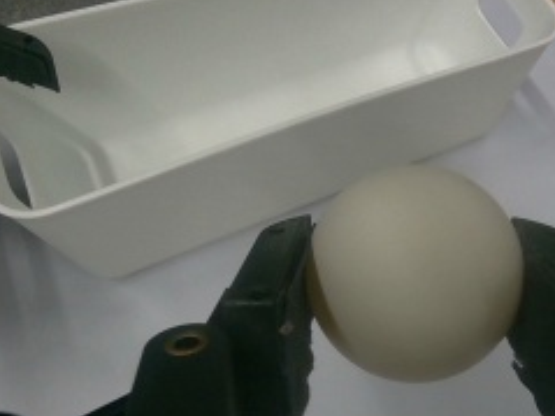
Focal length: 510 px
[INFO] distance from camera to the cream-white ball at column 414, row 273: 3.0 inches.
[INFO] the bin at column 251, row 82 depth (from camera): 12.9 inches.
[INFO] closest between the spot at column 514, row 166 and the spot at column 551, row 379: The spot at column 551, row 379.
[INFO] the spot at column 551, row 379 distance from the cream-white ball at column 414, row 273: 1.1 inches.
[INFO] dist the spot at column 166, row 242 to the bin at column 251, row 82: 4.8 inches.
